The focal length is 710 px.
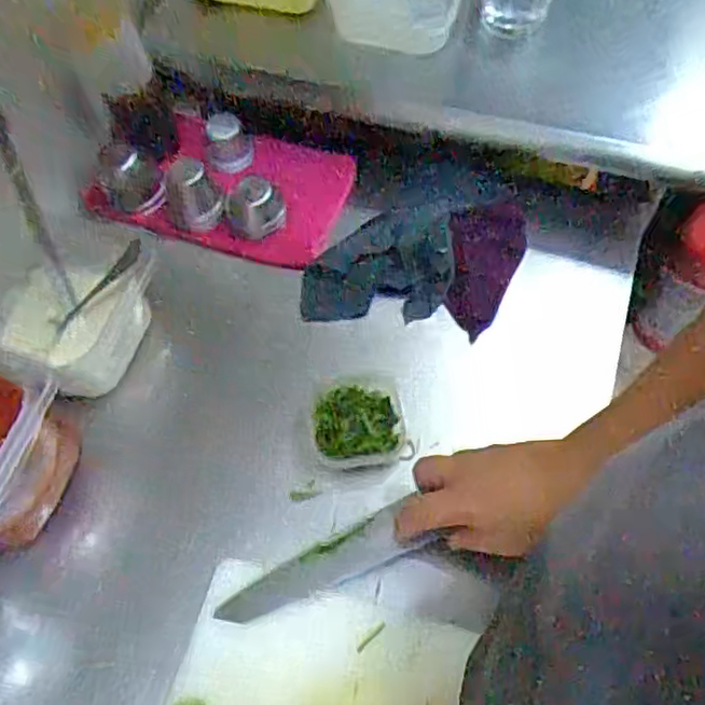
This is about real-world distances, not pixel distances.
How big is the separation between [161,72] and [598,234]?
47.2 centimetres

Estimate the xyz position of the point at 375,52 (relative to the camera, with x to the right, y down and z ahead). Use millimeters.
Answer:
(23, -303, 713)

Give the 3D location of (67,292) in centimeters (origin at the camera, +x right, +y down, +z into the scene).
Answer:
(-27.9, -5.8, 69.0)

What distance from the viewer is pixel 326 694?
0.557 m

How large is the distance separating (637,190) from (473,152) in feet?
0.568

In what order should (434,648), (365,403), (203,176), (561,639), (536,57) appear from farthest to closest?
(536,57) > (203,176) > (365,403) > (434,648) > (561,639)

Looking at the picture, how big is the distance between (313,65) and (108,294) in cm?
32.8

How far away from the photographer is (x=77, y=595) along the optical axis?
2.019 feet

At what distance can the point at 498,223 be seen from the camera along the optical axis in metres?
0.711

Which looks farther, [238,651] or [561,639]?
[238,651]

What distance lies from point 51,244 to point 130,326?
0.106 m

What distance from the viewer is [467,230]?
2.328 feet

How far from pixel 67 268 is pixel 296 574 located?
364 mm

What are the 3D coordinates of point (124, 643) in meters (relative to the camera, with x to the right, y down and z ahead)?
(-0.200, 0.255, 0.620)

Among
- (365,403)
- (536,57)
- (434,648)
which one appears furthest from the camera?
(536,57)

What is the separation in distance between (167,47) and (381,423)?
417 millimetres

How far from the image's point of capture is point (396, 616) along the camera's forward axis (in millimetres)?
578

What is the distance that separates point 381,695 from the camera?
55.5 cm

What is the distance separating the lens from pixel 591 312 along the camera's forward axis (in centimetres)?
74.8

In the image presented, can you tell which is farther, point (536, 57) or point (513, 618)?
point (536, 57)

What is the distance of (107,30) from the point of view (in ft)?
2.221

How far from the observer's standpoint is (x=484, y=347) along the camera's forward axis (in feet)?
2.347

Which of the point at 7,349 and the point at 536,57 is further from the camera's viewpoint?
the point at 536,57
